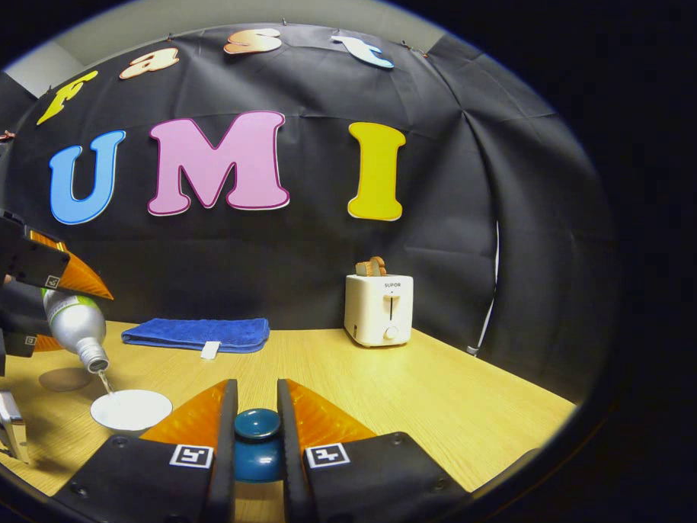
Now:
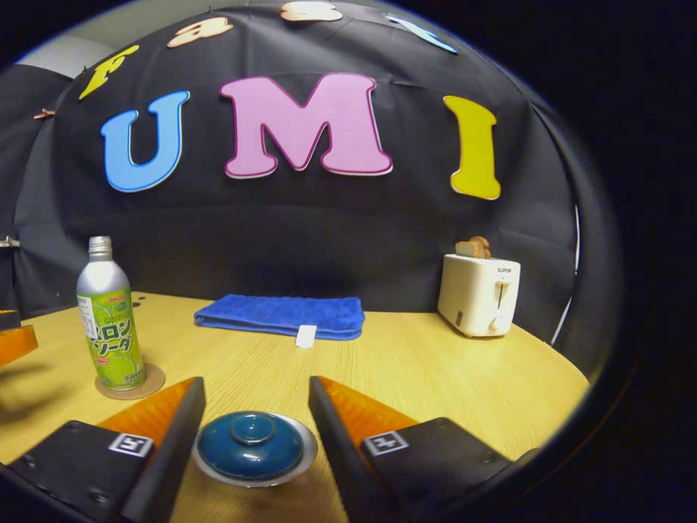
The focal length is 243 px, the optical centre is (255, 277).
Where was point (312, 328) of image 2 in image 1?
[216, 343]
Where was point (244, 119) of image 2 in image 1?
[166, 161]
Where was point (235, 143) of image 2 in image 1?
[157, 184]
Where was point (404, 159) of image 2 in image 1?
[303, 191]
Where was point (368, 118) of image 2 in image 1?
[271, 156]
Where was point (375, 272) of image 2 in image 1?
[279, 294]
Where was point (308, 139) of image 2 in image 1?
[216, 179]
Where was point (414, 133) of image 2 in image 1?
[316, 166]
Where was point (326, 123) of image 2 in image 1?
[233, 164]
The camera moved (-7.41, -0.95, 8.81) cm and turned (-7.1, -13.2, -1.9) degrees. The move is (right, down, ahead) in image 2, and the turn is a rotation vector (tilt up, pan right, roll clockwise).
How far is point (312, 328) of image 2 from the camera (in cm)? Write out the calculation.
Match in image 1: (216, 343)
Lens distortion: too large to triangulate
Estimated depth: about 43.3 cm
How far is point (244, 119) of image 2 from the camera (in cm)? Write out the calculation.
Match in image 1: (166, 161)
Lens distortion: too large to triangulate
Estimated depth: about 46.2 cm
